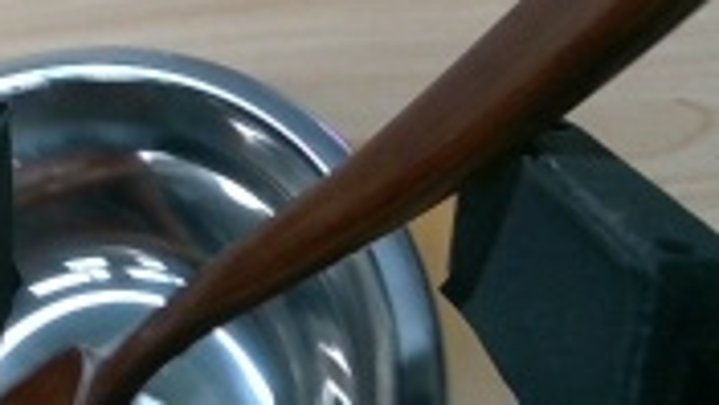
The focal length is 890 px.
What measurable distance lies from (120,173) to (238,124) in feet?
0.105

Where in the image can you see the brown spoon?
(524,55)

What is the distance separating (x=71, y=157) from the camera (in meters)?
0.181

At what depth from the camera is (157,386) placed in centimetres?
18.3

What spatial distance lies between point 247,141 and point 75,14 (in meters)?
0.113

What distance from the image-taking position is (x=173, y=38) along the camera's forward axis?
243 mm

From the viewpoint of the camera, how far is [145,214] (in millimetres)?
185

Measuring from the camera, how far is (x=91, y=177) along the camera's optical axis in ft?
0.601

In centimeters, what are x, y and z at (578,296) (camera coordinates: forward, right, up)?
(8.3, 1.8, -0.8)

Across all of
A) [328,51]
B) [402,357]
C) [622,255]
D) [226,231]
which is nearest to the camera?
[622,255]

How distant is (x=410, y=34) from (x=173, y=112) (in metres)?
0.084

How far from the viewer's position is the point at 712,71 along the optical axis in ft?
0.734

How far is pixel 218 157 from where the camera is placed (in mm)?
175

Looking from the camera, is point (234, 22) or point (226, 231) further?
point (234, 22)

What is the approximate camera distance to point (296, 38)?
0.239 metres

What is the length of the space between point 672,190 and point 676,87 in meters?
0.028

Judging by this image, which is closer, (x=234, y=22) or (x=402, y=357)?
(x=402, y=357)

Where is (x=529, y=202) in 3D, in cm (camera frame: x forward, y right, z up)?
(8.9, 1.5, 0.0)
